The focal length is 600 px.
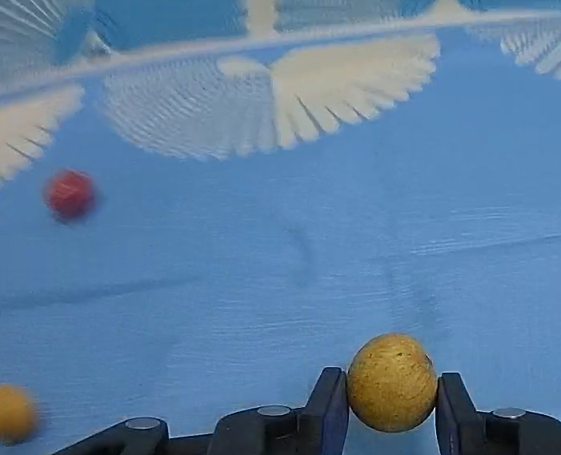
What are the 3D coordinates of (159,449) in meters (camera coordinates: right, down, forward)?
(-0.020, 0.035, 0.090)

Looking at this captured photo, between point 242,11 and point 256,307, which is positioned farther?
point 242,11

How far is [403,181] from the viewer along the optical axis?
1.038 feet

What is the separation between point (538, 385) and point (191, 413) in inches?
5.36

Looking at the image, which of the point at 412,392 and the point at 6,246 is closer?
the point at 412,392

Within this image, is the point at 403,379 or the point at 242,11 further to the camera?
the point at 242,11

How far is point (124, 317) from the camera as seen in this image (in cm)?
28.4

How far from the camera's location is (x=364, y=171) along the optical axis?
33.0 cm

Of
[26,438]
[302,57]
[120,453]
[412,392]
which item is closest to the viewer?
[120,453]

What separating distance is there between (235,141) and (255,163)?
0.108 ft

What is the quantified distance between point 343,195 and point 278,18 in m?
0.226

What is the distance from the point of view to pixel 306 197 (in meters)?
0.324

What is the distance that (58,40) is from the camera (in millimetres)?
488

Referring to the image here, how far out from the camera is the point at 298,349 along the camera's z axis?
0.245m

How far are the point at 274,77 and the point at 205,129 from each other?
76 mm

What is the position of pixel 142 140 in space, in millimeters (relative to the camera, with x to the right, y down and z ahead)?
(-99, -61, 416)

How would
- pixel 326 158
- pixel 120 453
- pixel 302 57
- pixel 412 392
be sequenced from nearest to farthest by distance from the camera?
pixel 120 453, pixel 412 392, pixel 326 158, pixel 302 57

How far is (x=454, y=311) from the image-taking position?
9.51 inches

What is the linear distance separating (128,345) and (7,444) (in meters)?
0.075

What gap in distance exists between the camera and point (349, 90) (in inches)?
15.96

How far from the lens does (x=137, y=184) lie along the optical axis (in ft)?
1.231

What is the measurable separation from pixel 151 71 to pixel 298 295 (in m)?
0.297

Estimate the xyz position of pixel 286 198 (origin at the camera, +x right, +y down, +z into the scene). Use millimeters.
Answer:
(3, -16, 326)
